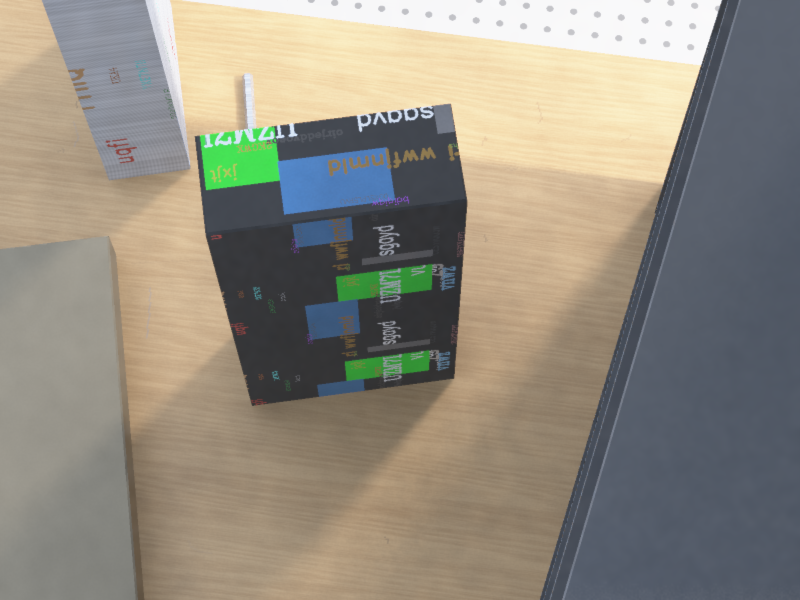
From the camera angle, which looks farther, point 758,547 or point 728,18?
point 728,18

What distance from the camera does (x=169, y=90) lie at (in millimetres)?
746

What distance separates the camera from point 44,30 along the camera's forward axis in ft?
2.774

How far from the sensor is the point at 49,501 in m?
0.739

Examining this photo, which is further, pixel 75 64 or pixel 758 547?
pixel 75 64

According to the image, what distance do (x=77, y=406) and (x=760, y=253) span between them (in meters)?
0.499

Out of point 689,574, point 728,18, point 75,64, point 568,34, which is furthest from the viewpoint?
point 568,34

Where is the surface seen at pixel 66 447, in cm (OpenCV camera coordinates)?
(-14.1, 6.2, 74.7)

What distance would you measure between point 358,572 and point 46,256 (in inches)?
7.66

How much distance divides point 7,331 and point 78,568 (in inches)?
4.34

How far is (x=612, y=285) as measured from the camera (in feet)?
2.616

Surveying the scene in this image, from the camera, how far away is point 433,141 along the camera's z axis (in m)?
0.611

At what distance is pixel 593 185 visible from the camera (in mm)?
815

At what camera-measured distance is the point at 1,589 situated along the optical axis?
28.58 inches

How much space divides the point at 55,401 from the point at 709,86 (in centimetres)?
37.3

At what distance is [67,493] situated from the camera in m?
0.740

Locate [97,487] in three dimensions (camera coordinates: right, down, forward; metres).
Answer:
(-0.126, 0.078, 0.741)

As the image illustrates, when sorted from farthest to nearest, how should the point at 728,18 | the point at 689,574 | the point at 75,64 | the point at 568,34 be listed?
the point at 568,34
the point at 75,64
the point at 728,18
the point at 689,574

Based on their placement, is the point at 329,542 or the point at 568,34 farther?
the point at 568,34

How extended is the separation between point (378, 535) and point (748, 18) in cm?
47.2

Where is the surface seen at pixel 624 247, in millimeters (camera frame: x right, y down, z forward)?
(102, -24, 804)

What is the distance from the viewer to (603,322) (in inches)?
31.14

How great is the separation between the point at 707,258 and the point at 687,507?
0.043 m
